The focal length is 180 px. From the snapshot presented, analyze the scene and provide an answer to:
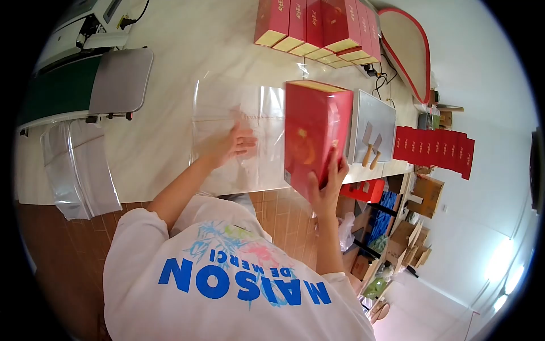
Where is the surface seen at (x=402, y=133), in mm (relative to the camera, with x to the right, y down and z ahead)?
(929, -285, 1041)

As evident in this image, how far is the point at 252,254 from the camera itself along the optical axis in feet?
0.888

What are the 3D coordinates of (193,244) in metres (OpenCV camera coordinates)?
(-0.123, 0.106, 0.216)

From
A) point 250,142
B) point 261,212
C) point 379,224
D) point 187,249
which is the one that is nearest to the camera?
point 187,249

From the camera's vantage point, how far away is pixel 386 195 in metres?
2.489

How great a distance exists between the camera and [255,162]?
1.939 feet

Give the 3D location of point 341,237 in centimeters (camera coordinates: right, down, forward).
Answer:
(71.2, 75.1, 179.1)

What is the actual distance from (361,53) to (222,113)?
51.1cm

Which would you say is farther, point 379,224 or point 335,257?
point 379,224

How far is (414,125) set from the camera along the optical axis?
128.5 centimetres

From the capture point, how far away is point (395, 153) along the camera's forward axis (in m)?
1.110

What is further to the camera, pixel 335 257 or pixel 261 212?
pixel 261 212

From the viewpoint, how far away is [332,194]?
34.7 cm

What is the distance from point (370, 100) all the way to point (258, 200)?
3.693ft

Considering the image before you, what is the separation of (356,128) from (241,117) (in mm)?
441

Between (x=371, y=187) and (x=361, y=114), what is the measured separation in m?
1.258

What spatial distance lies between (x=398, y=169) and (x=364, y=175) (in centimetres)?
57.7

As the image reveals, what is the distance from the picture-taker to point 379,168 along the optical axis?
1058mm

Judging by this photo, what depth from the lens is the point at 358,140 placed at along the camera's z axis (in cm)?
65.0

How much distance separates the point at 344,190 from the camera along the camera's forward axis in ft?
6.090

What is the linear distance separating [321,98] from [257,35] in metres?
0.438

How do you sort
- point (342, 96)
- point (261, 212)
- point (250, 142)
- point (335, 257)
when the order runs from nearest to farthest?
point (342, 96)
point (335, 257)
point (250, 142)
point (261, 212)
